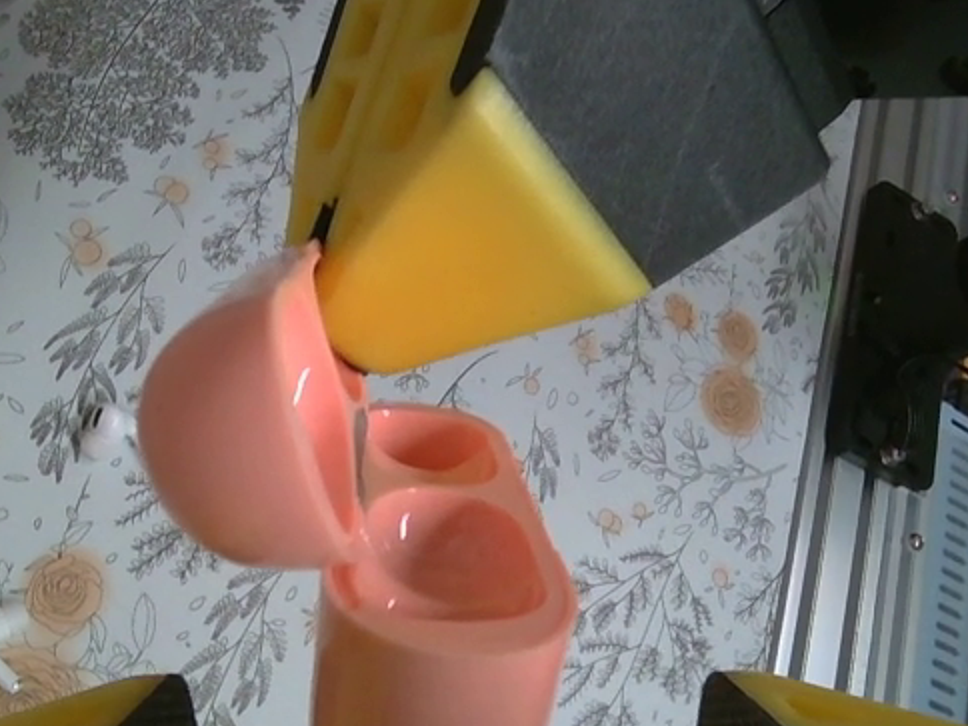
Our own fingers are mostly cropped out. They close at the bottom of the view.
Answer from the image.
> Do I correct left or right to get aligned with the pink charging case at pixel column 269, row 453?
Left
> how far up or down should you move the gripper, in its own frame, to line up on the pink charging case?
Up 4.1 centimetres
